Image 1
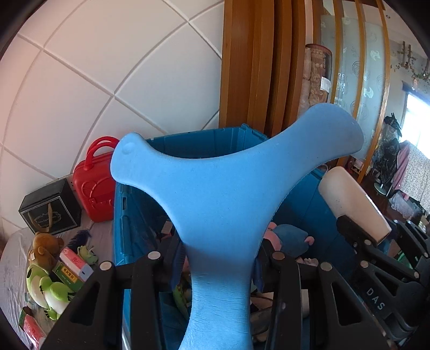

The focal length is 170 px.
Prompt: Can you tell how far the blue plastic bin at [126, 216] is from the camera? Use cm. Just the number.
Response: 20.3

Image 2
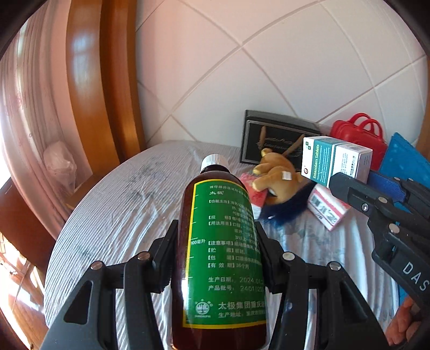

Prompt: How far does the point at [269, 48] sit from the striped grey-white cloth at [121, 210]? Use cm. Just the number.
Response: 72.9

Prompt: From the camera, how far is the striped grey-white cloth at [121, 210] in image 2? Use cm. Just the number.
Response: 40.8

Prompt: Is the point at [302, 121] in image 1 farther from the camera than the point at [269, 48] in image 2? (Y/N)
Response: N

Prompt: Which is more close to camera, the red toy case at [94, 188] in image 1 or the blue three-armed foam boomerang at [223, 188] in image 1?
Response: blue three-armed foam boomerang

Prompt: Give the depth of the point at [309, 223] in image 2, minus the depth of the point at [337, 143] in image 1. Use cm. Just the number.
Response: 30.7

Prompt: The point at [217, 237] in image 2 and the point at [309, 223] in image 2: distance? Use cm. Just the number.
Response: 41.2

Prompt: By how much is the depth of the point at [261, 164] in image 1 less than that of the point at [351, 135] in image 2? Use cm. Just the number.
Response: 32.2

